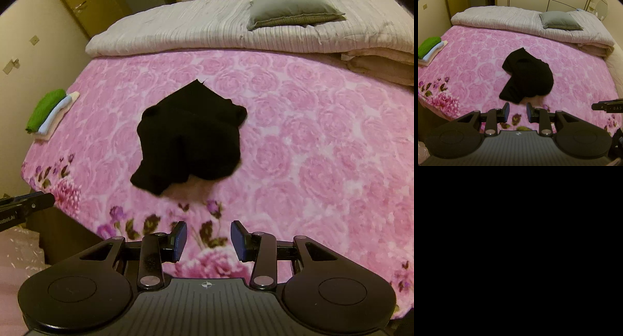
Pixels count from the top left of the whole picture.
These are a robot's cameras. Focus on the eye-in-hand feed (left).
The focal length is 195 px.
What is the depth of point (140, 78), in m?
0.763
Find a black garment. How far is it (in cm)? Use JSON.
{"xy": [188, 139], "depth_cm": 38.9}
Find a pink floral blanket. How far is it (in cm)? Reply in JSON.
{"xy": [310, 144], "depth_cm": 46.4}
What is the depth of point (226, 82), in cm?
62.3
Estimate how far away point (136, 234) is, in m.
0.469
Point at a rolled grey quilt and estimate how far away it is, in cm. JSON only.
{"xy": [207, 28], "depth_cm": 65.4}
